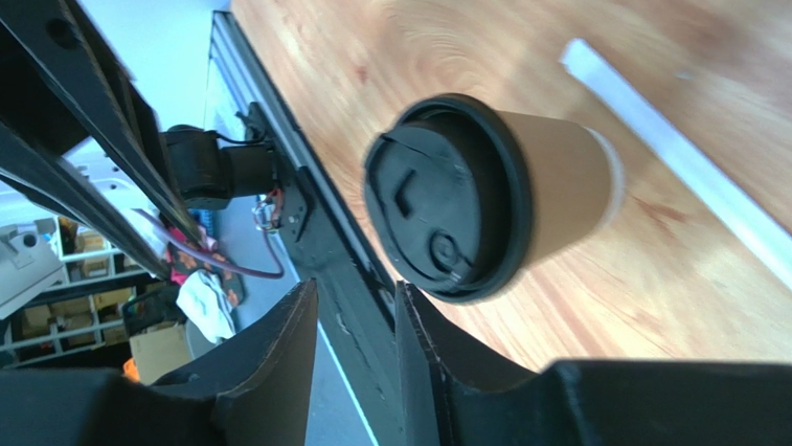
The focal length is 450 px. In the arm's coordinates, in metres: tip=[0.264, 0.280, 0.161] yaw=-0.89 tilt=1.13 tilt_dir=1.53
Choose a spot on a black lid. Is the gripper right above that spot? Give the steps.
Black lid: pixel (447, 176)
Spot straight below the gripper: (462, 265)
Offset right in the image ≈ -0.007 m
Offset up in the image ≈ 0.034 m
Image right, in the arm's axes = (cos(yaw), sin(yaw)) = (cos(-0.89), sin(-0.89)) = (0.629, -0.777)
Image up, in the arm's axes = (-sin(yaw), cos(yaw)) = (0.777, 0.629)
Move = offset right × image right + offset up × image up = -0.007 × (0.629, -0.777) + 0.034 × (0.777, 0.629) = (0.022, 0.027) m
Target = tip + move = (0.264, 0.280) + (0.022, 0.027) = (0.286, 0.307) m
Distance to move = √(0.022² + 0.027²) = 0.035 m
Lined up (within 0.02 m)? 0.035 ≥ 0.02, so no
